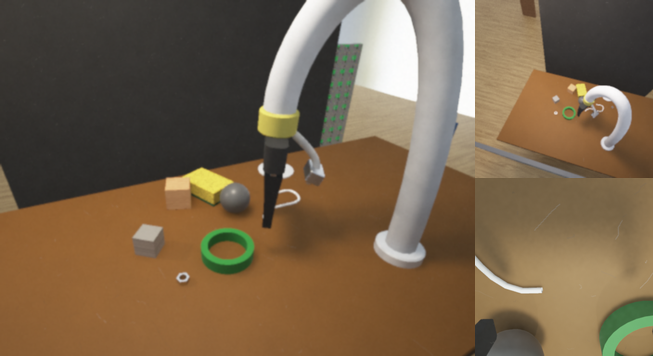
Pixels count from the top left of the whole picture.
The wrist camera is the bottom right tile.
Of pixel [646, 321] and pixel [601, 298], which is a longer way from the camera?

pixel [601, 298]

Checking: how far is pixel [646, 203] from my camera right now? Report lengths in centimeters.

12.3cm, roughly.

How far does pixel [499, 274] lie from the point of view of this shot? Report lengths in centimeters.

15.9cm from the camera.

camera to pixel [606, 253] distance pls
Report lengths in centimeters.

The camera is 14.2cm from pixel [606, 253].

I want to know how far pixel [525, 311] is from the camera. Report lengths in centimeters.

The camera is 17.3cm from pixel [525, 311].

